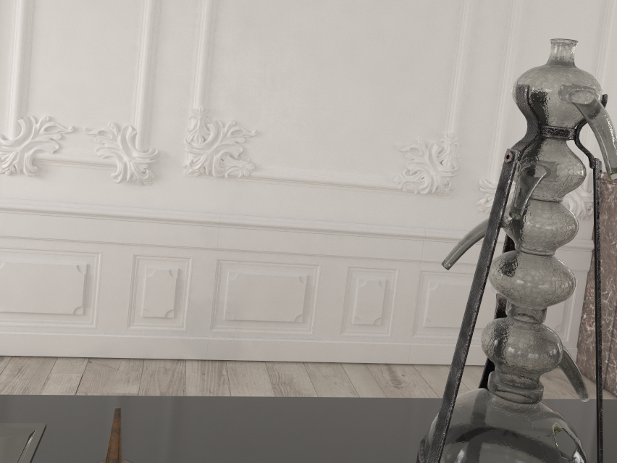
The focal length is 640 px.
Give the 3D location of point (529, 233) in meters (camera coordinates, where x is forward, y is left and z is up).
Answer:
(0.76, -0.27, 0.00)

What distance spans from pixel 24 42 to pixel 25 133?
44 centimetres

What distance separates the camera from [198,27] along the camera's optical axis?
3.23 meters

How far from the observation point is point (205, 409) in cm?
115

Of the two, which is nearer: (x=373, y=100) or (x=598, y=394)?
(x=598, y=394)

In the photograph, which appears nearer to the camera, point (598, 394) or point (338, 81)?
point (598, 394)

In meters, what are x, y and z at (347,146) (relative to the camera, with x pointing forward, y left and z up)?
(3.51, -0.21, 0.47)

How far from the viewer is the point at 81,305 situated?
11.2 feet

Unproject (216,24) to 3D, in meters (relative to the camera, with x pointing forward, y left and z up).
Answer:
(3.25, 0.48, 1.07)

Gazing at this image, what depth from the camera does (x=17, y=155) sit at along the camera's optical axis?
3.17 metres

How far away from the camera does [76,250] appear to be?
3351mm

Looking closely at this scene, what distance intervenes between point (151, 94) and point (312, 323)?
153cm

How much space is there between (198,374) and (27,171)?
134cm

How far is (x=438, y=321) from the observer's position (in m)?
3.81

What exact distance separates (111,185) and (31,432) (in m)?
2.44

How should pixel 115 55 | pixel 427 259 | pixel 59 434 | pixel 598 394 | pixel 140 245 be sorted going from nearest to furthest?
pixel 598 394, pixel 59 434, pixel 115 55, pixel 140 245, pixel 427 259

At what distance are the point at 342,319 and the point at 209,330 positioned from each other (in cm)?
75

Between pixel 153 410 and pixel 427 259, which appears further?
pixel 427 259

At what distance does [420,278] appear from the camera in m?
3.75

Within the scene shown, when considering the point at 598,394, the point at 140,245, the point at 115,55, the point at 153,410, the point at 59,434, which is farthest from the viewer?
the point at 140,245

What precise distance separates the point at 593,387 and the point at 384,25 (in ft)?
7.90

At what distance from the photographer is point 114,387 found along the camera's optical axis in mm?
3185

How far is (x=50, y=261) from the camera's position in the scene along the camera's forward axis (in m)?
3.35
